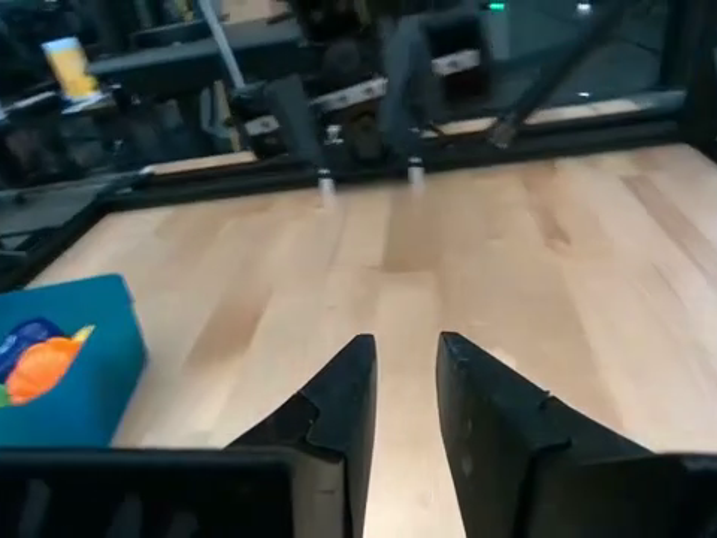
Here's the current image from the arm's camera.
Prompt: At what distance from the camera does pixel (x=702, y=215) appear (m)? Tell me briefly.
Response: Roughly 0.397 m.

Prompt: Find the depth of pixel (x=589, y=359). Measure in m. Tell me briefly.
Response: Estimated at 0.291 m.

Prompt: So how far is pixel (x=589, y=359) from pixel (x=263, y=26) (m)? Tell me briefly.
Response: About 0.890 m.

